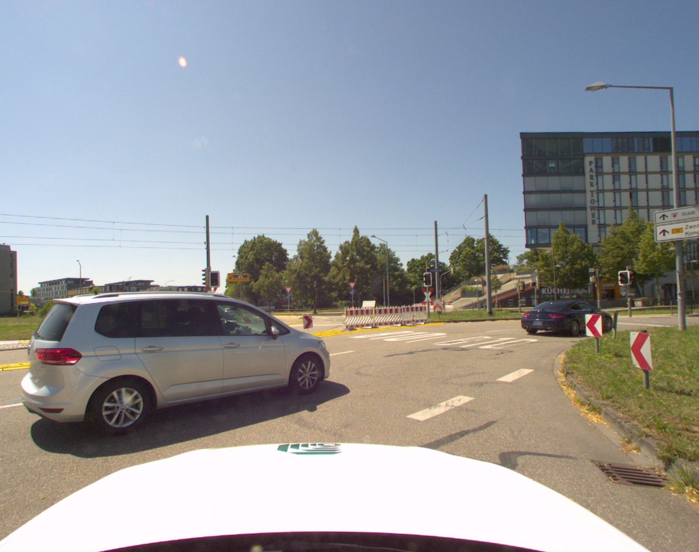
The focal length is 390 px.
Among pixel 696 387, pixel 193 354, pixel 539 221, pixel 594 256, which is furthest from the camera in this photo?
pixel 539 221

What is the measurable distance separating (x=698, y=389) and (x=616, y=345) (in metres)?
5.31

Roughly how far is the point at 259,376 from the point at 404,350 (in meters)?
6.59

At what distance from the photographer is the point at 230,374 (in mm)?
5202

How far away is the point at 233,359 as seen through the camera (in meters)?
5.23

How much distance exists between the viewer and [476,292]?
71357 mm

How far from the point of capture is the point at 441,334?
54.0ft

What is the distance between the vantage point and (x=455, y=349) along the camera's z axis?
1185 cm

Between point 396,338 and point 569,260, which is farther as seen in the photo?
point 569,260

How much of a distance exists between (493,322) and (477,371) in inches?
642

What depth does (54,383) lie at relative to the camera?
12.6ft

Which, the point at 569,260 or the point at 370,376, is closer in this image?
the point at 370,376

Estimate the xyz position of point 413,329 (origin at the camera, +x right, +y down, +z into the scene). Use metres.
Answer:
(2.95, 2.58, 19.05)

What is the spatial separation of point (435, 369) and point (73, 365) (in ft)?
21.7

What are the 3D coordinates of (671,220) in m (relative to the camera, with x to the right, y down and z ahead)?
(12.47, -2.07, 17.09)

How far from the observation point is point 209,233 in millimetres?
31663

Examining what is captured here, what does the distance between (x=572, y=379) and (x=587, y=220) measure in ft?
243

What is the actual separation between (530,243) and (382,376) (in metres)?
68.0

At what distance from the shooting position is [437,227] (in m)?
37.4

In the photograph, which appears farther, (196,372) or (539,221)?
(539,221)

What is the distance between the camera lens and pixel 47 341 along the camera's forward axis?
3721mm

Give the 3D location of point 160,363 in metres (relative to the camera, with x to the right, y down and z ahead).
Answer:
(-2.32, 1.05, 4.45)

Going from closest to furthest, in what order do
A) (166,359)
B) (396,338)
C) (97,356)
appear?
(97,356)
(166,359)
(396,338)
